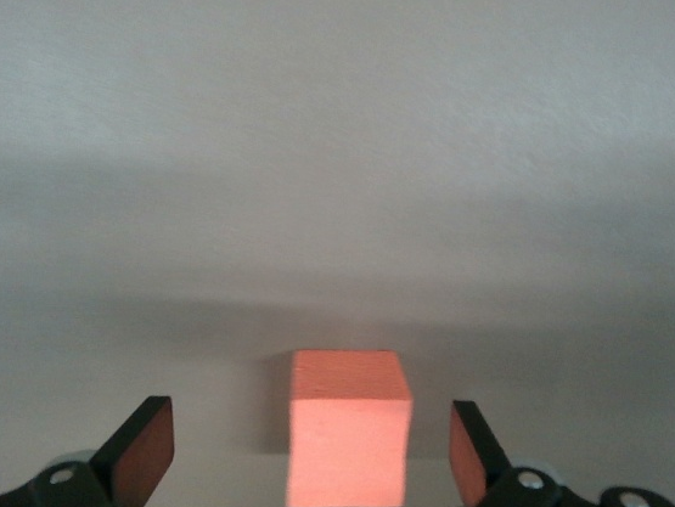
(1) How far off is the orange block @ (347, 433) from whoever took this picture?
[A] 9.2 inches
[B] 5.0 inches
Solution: [A] 9.2 inches
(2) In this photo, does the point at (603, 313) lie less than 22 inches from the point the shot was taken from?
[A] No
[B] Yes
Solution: [B] Yes
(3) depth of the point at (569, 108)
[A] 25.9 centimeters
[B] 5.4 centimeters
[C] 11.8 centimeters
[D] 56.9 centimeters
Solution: [A] 25.9 centimeters
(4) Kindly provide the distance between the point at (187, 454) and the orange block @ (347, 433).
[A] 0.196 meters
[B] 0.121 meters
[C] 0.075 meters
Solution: [B] 0.121 meters
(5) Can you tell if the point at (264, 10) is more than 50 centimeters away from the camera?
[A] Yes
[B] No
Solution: [B] No
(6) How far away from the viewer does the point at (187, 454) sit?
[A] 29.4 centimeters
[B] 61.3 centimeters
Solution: [A] 29.4 centimeters
